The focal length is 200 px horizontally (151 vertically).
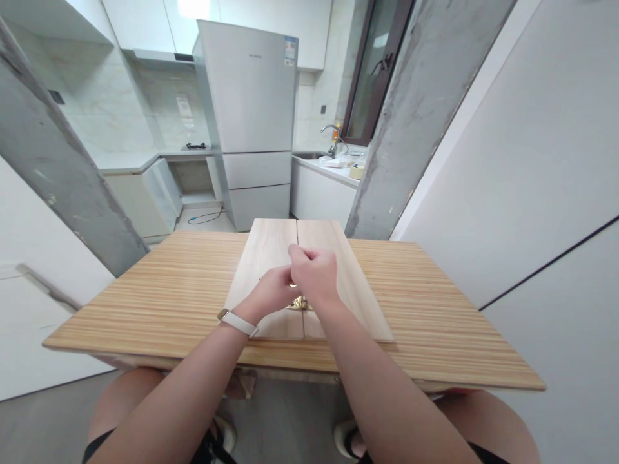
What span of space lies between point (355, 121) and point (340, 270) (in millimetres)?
2102

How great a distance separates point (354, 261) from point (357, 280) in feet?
0.29

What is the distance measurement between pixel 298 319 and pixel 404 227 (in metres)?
0.62

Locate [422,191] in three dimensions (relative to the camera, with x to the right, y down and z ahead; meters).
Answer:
(0.370, -0.179, 0.715)

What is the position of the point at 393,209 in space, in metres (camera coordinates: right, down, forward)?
(0.312, -0.112, 0.799)

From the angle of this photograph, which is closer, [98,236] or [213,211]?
[98,236]

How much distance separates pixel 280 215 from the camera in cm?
186.0

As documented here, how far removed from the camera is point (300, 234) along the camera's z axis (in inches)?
27.77

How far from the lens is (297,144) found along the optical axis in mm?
2402

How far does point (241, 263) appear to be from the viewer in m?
0.55

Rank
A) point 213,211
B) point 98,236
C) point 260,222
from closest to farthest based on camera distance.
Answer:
point 98,236, point 260,222, point 213,211

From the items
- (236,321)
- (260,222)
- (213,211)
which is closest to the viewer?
(236,321)

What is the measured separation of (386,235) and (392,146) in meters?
0.44

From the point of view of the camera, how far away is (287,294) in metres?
0.33

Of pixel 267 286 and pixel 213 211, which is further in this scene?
pixel 213 211

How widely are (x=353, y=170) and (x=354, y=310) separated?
0.97m

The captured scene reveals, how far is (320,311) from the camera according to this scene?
0.28 metres

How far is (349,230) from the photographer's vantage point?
3.525 ft

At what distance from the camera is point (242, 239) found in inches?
26.09

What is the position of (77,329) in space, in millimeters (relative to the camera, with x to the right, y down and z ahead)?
(-464, 259, 354)

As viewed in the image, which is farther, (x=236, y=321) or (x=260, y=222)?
(x=260, y=222)

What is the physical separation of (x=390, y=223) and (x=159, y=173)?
1876 millimetres

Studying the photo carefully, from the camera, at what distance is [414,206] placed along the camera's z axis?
75.0 centimetres
